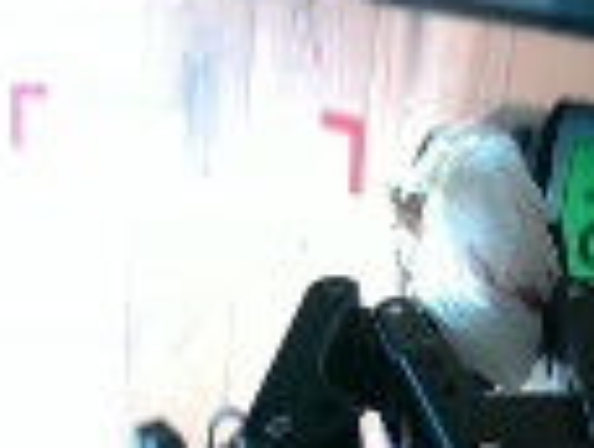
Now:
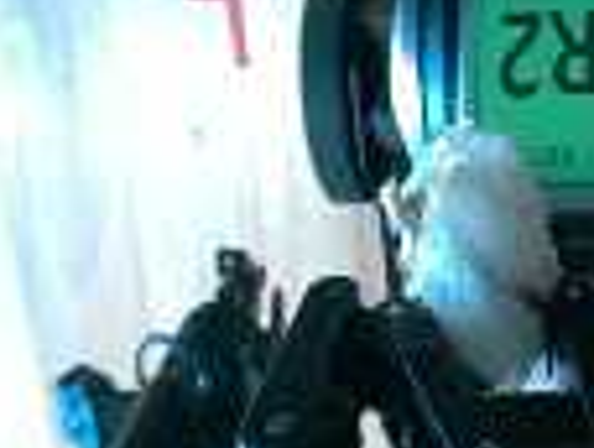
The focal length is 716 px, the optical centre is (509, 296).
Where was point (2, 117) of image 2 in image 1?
[143, 189]
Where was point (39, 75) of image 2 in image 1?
[181, 161]
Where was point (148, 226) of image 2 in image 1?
[245, 317]
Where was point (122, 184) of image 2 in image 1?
[230, 273]
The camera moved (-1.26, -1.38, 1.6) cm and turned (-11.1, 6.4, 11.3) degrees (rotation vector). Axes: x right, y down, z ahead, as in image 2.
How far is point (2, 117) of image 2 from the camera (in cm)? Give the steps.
Match in image 1: (143, 189)
Lens distortion: too large to triangulate
Depth by eye ≈ 87.1 cm
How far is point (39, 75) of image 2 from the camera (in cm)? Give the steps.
Match in image 1: (181, 161)
Lens distortion: too large to triangulate
Depth by eye ≈ 84.9 cm
